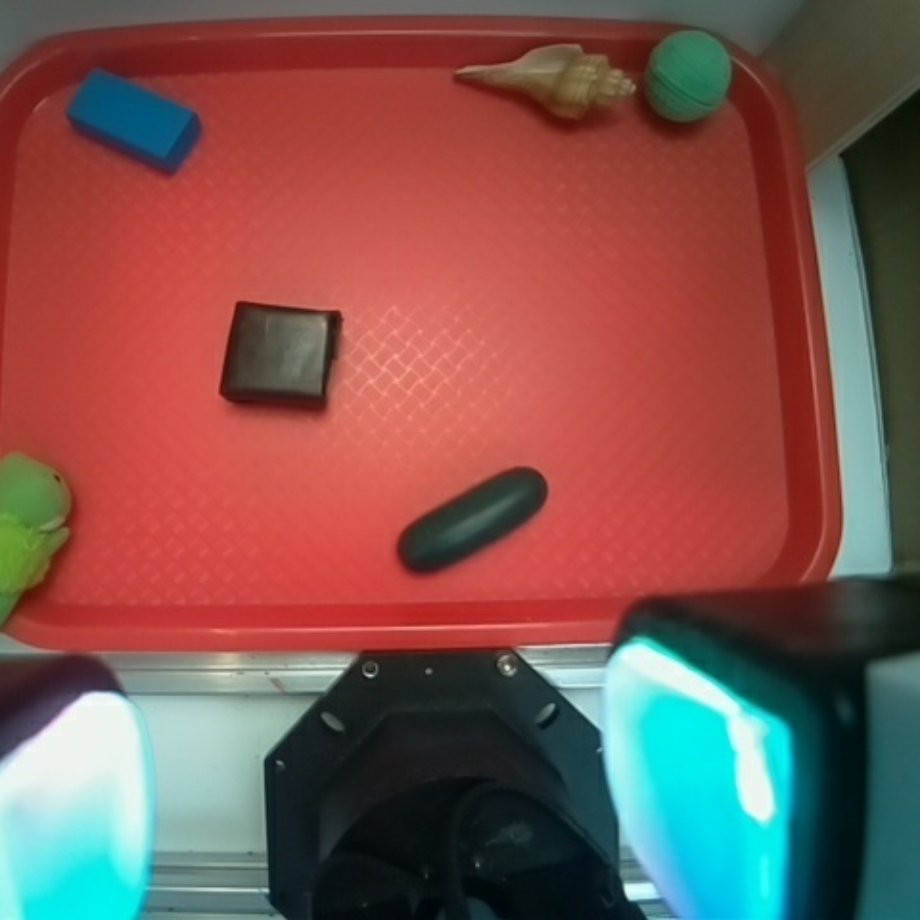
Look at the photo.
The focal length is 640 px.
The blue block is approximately 3.3 cm in width.
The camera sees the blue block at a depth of 29.7 cm.
